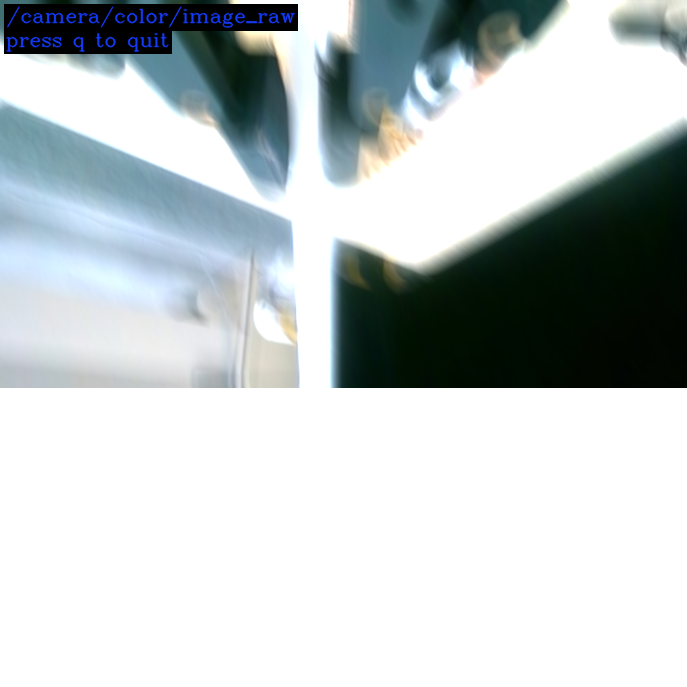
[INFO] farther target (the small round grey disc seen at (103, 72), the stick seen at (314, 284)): small round grey disc
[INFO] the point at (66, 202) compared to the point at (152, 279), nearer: point at (66, 202)
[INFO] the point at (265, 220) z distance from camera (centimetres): 150.3
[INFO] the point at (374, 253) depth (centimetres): 169.5
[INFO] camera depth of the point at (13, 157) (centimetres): 116.4
